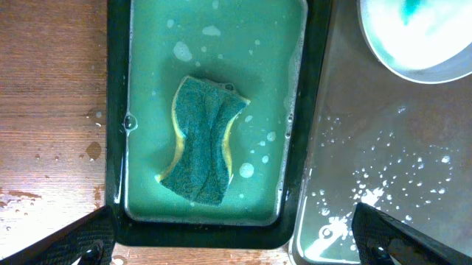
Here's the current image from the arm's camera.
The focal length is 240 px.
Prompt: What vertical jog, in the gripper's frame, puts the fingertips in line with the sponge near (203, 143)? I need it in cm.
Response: 4.1 cm down

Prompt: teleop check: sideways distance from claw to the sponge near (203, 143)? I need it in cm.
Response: 3.3 cm to the left

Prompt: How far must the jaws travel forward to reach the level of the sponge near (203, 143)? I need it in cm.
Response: 13.5 cm

